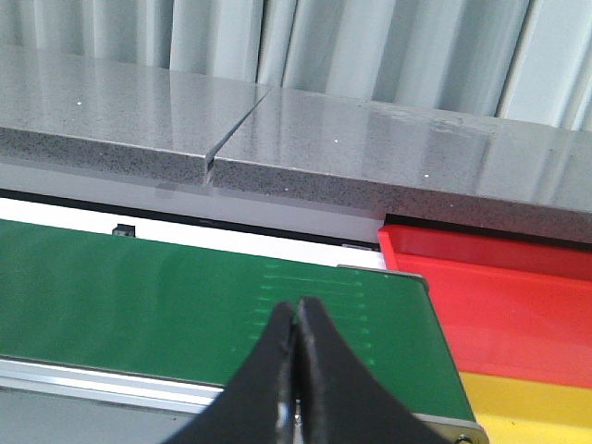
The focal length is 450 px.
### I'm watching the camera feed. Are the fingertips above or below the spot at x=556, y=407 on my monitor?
Above

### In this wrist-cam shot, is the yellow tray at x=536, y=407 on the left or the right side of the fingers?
Right

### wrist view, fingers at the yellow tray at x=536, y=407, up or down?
Down

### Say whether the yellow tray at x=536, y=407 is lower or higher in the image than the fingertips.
Lower

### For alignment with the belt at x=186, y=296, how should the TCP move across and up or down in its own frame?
Left: 8.0 cm, down: 10.0 cm

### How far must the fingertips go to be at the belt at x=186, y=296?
22.4 cm

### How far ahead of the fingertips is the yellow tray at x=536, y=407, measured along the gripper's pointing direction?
17.6 cm

